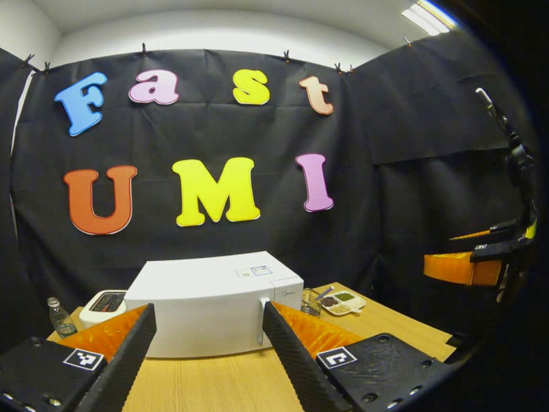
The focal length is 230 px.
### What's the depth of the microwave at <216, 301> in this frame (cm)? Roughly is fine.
41 centimeters

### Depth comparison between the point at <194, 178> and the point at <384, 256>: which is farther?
the point at <384, 256>

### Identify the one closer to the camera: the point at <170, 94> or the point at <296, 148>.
the point at <170, 94>

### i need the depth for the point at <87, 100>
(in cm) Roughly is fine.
59 centimeters

